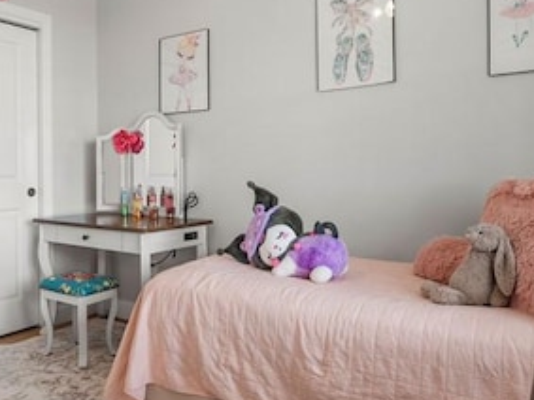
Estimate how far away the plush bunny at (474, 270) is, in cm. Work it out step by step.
Edge pixels: (421, 284), (515, 284)
True size ≈ 29.6 cm
Size in the image = 515 − 421 = 94 px
Focal length ≈ 480 px
Distance = focal length × true size / size in the image = 480 × 29.6 / 94 = 151.1 cm
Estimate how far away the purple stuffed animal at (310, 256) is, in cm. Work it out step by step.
Edge pixels: (272, 269), (347, 269)
True size ≈ 30.3 cm
Size in the image = 347 − 272 = 75 px
Distance = focal length × true size / size in the image = 480 × 30.3 / 75 = 193.9 cm
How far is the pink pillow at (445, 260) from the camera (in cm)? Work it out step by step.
Edge pixels: (416, 256), (467, 256)
True size ≈ 20.1 cm
Size in the image = 467 − 416 = 51 px
Distance = focal length × true size / size in the image = 480 × 20.1 / 51 = 189.2 cm
